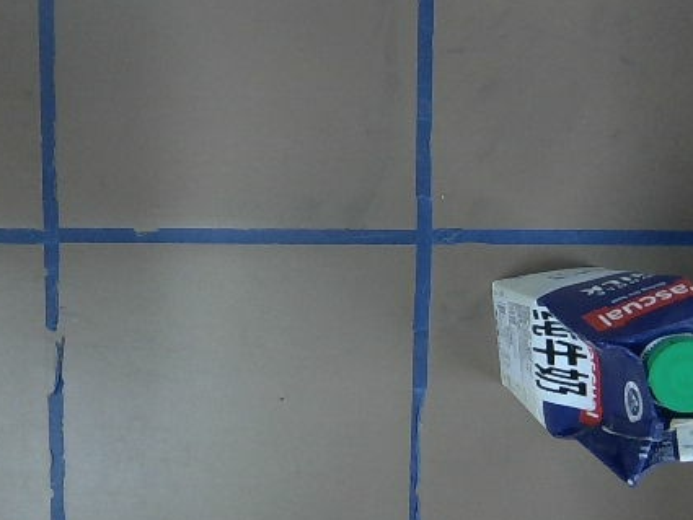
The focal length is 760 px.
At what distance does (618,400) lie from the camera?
33.7 cm

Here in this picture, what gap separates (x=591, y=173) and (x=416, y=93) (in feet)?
0.413

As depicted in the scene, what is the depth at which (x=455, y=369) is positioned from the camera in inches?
20.06

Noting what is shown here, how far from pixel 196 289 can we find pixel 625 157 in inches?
11.62

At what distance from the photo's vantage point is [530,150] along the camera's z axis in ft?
1.634

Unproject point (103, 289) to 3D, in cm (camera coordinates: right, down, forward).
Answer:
(-16.1, 2.0, 50.3)

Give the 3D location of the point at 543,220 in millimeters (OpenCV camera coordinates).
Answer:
(130, -26, 502)

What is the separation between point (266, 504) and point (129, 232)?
0.206 m

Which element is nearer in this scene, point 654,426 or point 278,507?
point 654,426

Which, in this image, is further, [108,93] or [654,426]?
[108,93]

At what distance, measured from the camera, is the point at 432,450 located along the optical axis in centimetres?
51.4

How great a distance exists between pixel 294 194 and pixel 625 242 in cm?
22.1

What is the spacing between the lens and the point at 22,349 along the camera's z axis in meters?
0.506

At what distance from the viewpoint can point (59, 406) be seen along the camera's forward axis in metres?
0.510

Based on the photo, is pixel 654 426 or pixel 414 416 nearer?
pixel 654 426

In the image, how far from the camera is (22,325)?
0.505m

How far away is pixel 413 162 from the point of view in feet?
1.634

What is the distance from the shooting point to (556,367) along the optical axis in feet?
1.266

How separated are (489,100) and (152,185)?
227mm

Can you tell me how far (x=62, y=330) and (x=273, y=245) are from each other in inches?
5.98

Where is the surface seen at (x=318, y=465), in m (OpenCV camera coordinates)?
(-0.019, 0.140, 0.514)
